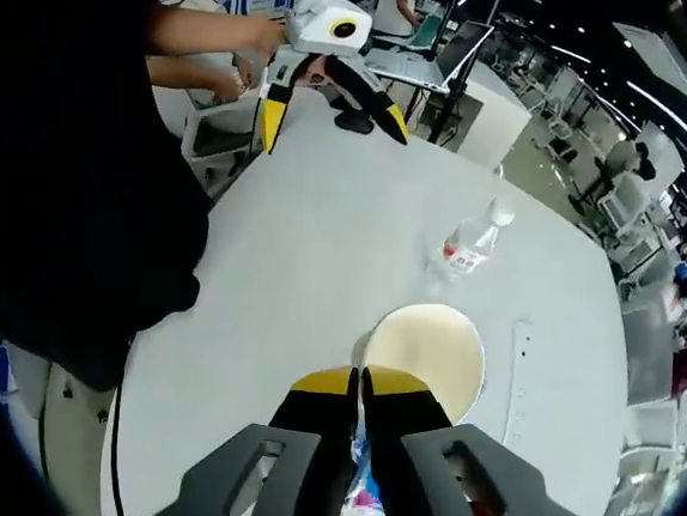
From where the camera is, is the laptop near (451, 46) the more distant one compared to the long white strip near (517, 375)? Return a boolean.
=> true
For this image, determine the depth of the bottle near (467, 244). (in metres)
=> 0.302
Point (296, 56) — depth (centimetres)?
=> 20.8
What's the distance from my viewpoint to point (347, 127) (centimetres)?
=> 57.7
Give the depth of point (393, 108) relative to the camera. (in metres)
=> 0.260
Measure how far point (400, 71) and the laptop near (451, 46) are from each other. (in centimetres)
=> 26.9
